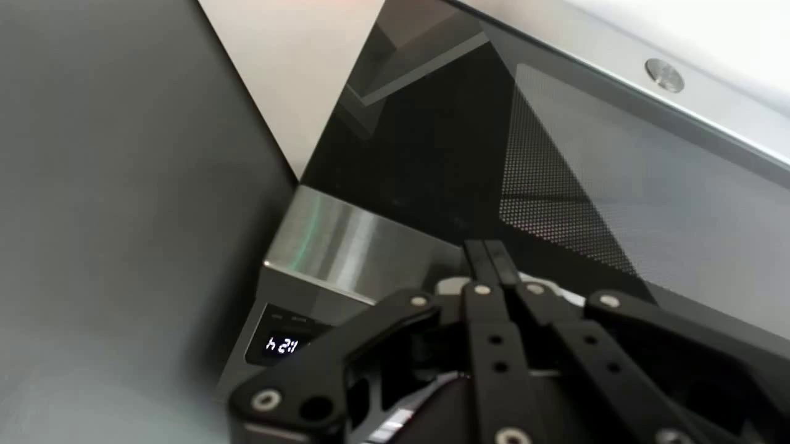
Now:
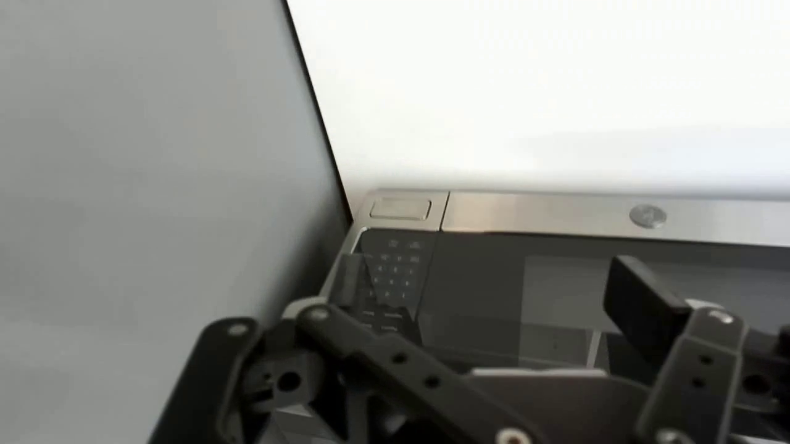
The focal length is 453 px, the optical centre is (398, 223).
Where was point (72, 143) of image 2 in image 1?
out of view
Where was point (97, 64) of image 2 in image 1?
out of view
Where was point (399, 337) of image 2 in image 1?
on the gripper
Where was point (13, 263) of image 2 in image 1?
out of view
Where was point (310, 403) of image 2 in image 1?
on the gripper
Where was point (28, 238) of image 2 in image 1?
out of view
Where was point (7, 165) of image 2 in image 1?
out of view
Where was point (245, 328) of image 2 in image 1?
on the gripper
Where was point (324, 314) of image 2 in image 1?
on the gripper
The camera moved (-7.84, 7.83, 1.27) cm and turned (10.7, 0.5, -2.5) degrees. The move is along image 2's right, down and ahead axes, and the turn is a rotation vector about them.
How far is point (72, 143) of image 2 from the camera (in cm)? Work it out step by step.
Match in image 1: out of view, so can't triangulate
Depth by eye: about 26.7 cm
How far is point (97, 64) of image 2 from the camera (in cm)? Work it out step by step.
Match in image 1: out of view, so can't triangulate
Depth by eye: about 27.5 cm
